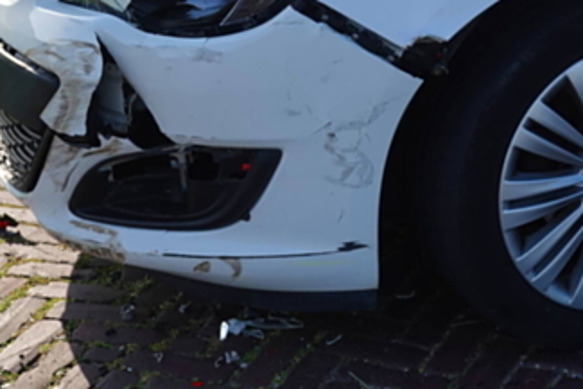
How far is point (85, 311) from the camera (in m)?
3.406
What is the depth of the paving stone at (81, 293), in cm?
349.2
